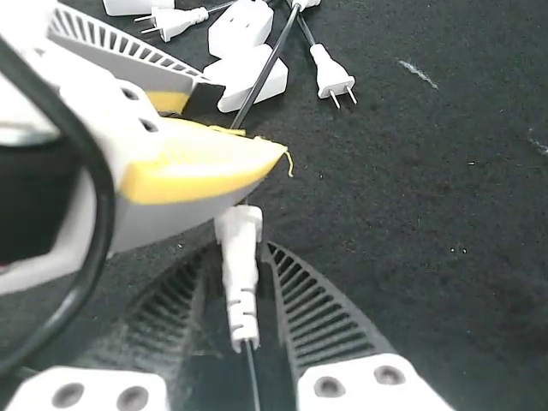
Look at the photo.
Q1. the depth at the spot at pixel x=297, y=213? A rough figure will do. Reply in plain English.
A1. That's 22 cm.

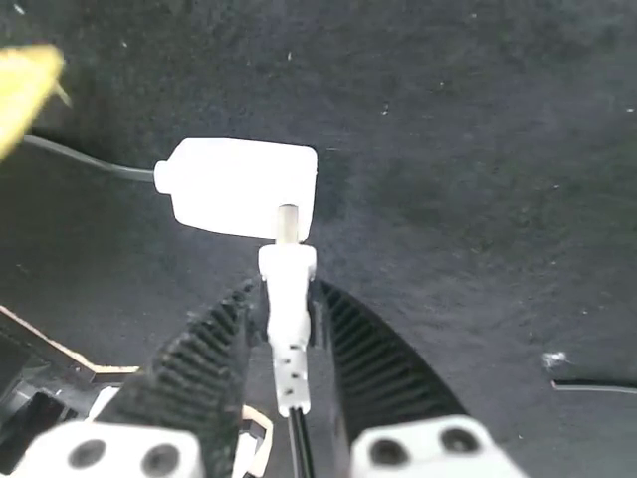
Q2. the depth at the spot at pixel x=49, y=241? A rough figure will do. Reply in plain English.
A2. That's 20 cm.

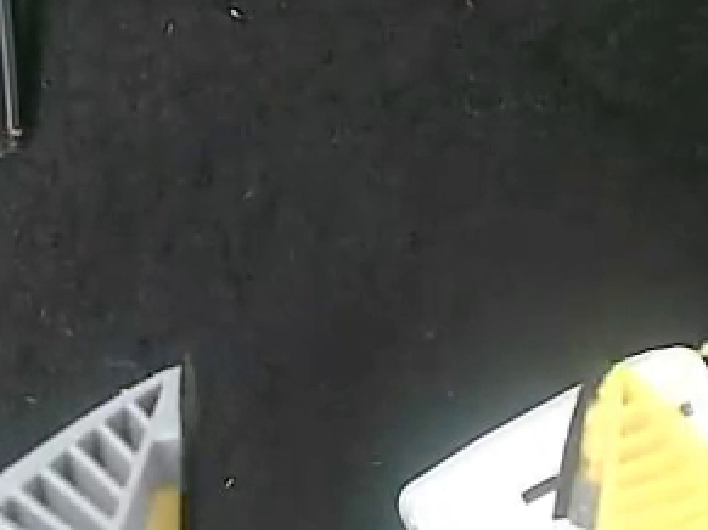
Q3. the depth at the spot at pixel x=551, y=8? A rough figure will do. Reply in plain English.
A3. That's 19 cm.

